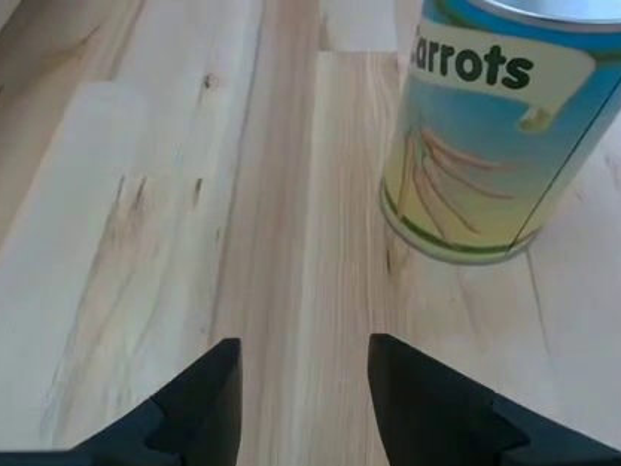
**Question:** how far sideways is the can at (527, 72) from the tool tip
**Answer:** 59 mm to the right.

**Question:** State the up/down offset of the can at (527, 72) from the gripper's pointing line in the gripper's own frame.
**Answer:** 62 mm up.

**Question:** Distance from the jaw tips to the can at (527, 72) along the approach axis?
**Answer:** Approximately 37 mm.

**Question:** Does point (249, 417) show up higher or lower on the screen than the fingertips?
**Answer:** Lower.

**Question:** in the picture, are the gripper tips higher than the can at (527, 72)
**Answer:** No.

